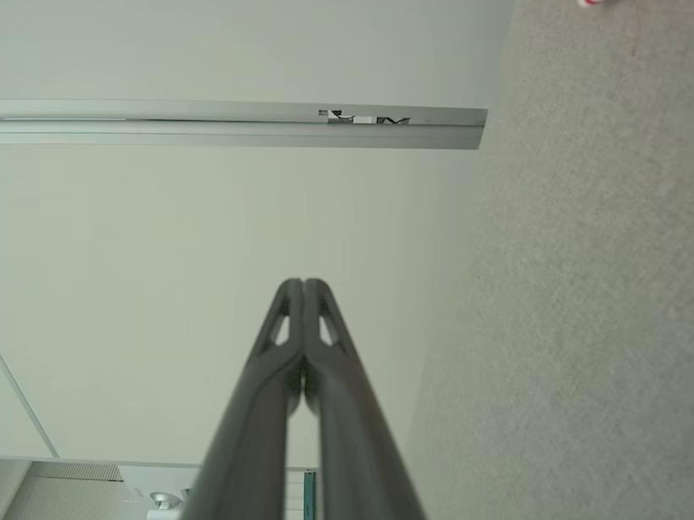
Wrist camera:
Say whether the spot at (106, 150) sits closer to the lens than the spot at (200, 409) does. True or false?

True.

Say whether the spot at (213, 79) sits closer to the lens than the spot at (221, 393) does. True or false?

True.

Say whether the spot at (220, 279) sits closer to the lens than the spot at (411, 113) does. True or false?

False.

